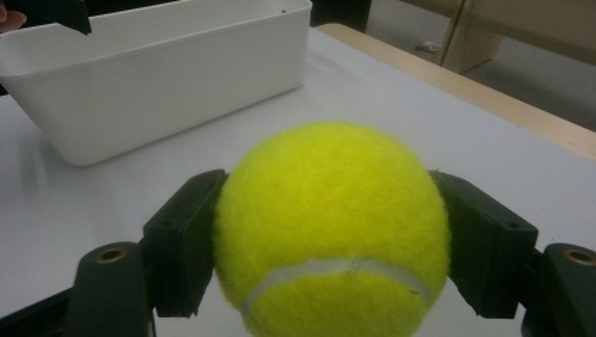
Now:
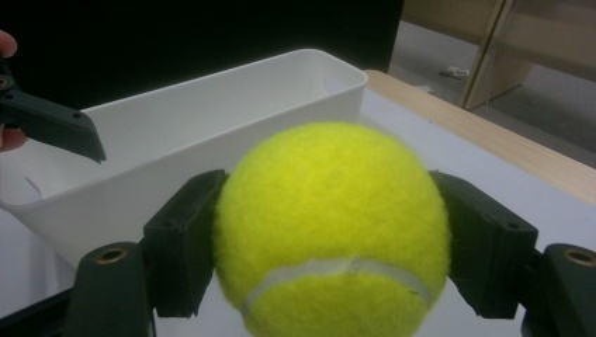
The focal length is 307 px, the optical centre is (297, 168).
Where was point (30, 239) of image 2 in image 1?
[17, 143]
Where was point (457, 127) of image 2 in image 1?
[404, 67]
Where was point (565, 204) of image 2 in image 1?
[477, 115]
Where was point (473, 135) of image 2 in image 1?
[416, 73]
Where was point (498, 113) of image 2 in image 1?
hidden
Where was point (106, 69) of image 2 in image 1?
hidden
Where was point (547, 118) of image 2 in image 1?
[513, 89]
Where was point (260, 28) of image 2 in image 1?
out of view
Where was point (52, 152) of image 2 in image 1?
[34, 60]
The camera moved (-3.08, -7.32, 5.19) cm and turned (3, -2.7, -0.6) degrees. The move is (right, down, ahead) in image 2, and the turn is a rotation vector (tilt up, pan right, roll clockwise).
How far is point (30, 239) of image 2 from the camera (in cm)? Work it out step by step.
In image 1: (17, 143)
Lens distortion: small
With the camera's turn undone = (17, 143) rotated by (-3, 2.7, 0.6) degrees = (43, 157)
Disparity in y = 157 - 239 = -82 px
Pixels from centre = 157 - 168 = -11 px
Depth = (focal length · move down - pixels from centre · move ahead) / disparity = (307 · (-7.32) - (-11) · 5.19) / (-82) = (-2247.24 - (-57.09)) / (-82) = -2190.15 / (-82) = 26.7 cm
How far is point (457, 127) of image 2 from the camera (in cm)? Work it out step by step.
In image 1: (404, 67)
Lens distortion: small
With the camera's turn undone = (404, 67) rotated by (-3, 2.7, 0.6) degrees = (420, 84)
Disparity in y = 84 - 127 = -43 px
Pixels from centre = 84 - 168 = -84 px
Depth = (focal length · move down - pixels from centre · move ahead) / disparity = (307 · (-7.32) - (-84) · 5.19) / (-43) = (-2247.24 - (-435.96)) / (-43) = -1811.28 / (-43) = 42.1 cm
